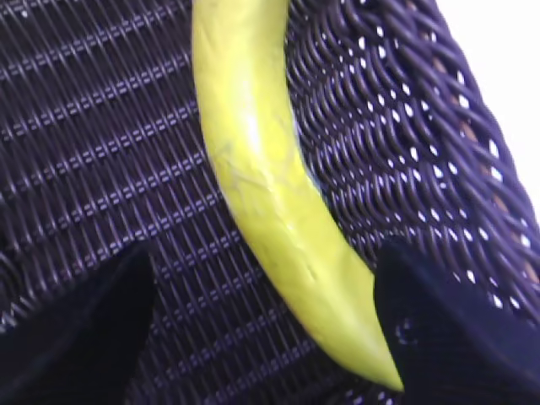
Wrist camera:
**Please report the distance between the lens and the point at [515, 326]. Use inches. Tell me briefly.**
Roughly 3.0 in from the viewpoint.

**Between the point at [171, 371] and the point at [182, 33], how far is it (inches)? Tell me briefly.**
Roughly 6.3 in.

**Is the point at [519, 84] farther from the camera than the point at [171, 371]? Return a boolean.**
True

**Quick one: depth of the point at [182, 33] (inches)? Tell me briefly.**
Close to 7.8 in.

**Could you check if the point at [268, 350] is closer to the camera than 5.2 in? Return a boolean.**
False

**What's the depth to the point at [224, 369] (inches)? Tell me briefly.**
About 7.7 in.

**Has the point at [234, 361] got more than 4 in of space between it and the camera? Return a boolean.**
True

**If you stretched a string from the point at [268, 350] straight to the point at [519, 84], how long would it be (inches)? Tell me briefly.**
They're about 7.6 in apart.

